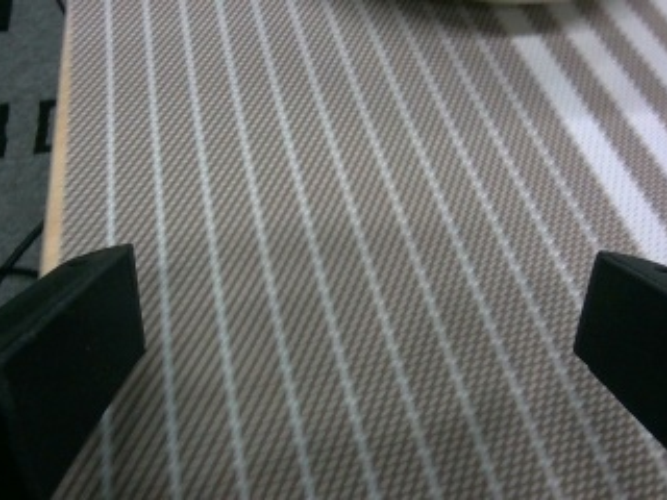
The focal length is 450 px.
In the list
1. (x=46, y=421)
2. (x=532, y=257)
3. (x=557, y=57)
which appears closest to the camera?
(x=46, y=421)

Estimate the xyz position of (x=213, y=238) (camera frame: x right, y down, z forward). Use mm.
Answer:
(-32, -3, 119)

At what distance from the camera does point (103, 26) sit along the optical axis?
153mm

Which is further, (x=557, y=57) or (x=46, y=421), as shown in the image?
(x=557, y=57)

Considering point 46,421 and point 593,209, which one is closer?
point 46,421

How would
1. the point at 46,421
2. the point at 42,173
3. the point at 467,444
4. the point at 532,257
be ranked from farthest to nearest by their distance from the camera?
the point at 42,173, the point at 532,257, the point at 467,444, the point at 46,421

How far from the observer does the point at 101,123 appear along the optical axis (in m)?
0.134

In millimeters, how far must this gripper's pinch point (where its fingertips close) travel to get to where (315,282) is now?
10

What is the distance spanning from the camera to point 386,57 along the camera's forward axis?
157 mm

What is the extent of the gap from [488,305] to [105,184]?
0.355 ft

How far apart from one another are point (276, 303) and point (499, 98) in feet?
0.335

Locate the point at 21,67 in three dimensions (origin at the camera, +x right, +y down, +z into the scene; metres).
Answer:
(-0.677, -0.396, 0.950)

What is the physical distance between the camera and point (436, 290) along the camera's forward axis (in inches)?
4.60

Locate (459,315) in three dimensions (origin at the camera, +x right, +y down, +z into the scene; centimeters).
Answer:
(3.1, 1.6, 11.4)

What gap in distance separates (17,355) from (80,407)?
0.65 inches

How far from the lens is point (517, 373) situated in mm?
109

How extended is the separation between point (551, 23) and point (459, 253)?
112 mm

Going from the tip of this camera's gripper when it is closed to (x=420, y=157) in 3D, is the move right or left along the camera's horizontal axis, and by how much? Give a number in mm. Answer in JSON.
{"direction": "right", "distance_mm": 21}

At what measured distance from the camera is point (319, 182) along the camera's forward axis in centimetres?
13.0

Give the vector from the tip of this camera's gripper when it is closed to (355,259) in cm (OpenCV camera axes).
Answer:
(0.0, -0.5, 0.6)

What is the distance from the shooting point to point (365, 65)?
15.4cm

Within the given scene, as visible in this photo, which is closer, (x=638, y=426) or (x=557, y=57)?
(x=638, y=426)

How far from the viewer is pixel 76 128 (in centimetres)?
13.2

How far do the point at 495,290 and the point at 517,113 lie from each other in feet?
0.216

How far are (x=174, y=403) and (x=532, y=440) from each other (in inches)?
3.16

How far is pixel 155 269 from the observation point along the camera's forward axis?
0.371 feet

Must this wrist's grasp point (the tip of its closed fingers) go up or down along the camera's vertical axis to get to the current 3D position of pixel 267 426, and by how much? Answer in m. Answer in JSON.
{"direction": "down", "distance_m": 0.031}
